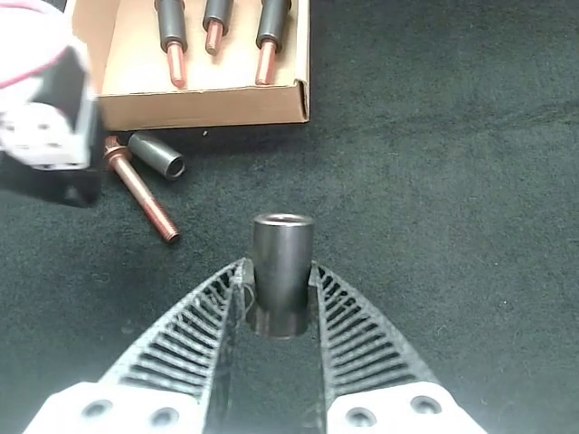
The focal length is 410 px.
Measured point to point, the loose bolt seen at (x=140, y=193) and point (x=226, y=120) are 69 mm apart.
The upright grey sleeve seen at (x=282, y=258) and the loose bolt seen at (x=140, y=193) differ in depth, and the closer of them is the upright grey sleeve.
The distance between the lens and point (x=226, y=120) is 258 mm.
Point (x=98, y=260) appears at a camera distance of 256 mm.
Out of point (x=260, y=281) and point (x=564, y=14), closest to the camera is point (x=260, y=281).
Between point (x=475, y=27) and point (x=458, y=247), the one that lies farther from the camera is point (x=475, y=27).
